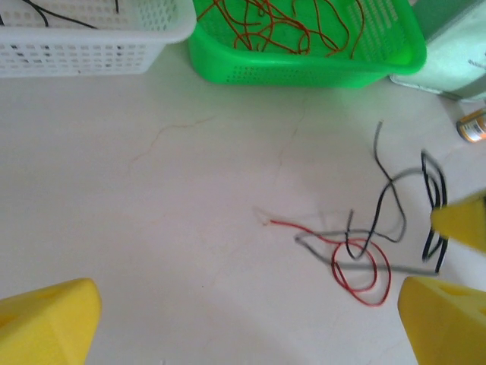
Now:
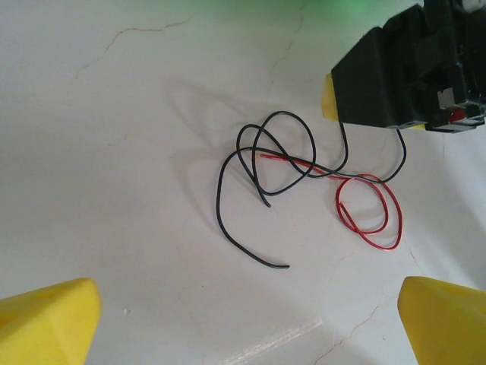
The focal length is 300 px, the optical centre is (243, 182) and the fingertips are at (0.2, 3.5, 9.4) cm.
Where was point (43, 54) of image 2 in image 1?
[104, 150]
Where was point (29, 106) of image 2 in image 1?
[93, 193]
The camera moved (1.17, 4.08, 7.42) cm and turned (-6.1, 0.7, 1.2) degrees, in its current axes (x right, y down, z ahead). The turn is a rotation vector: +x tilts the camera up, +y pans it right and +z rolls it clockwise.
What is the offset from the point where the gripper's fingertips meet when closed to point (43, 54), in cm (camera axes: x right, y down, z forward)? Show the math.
Same point in image 1: (104, 150)
Lens distortion: small
Corrected for the turn = (104, 150) rotated by (6.1, -0.7, -1.2) degrees = (96, 120)
Disparity in y = 120 - 54 = 66 px
Pixels from centre = 120 - 182 = -62 px
Depth = (focal length * move down - pixels from centre * move ahead) / disparity = (300 * 4.08 - (-62) * 7.42) / 66 = (1224 - (-460.04)) / 66 = 1684.04 / 66 = 25.5 cm
Right of the camera ≈ -17.3 cm
Down from the camera ≈ -11.0 cm
Offset = (right, down, depth) - fingertips = (-17.3, -11.0, 25.5) - (0.2, 3.5, 9.4) = (-17.5, -14.5, 16.1) cm
Between the fingers? no
